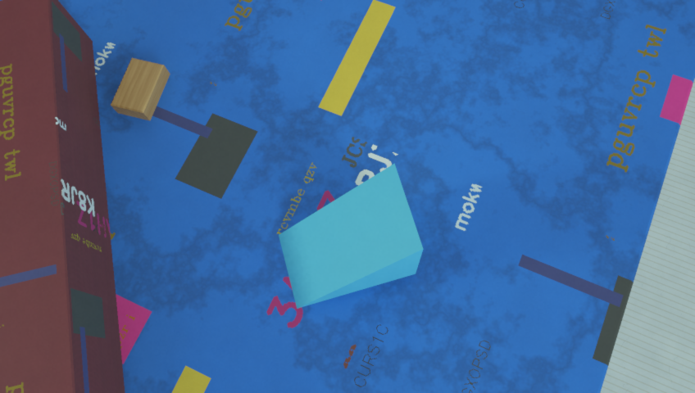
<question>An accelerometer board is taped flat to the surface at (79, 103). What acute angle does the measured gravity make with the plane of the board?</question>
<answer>0°</answer>
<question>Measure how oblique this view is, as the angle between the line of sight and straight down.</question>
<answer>19°</answer>
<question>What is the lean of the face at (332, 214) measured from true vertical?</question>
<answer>48°</answer>
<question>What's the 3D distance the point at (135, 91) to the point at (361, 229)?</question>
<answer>17.5cm</answer>
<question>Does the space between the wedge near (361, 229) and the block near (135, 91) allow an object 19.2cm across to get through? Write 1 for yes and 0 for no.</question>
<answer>0</answer>
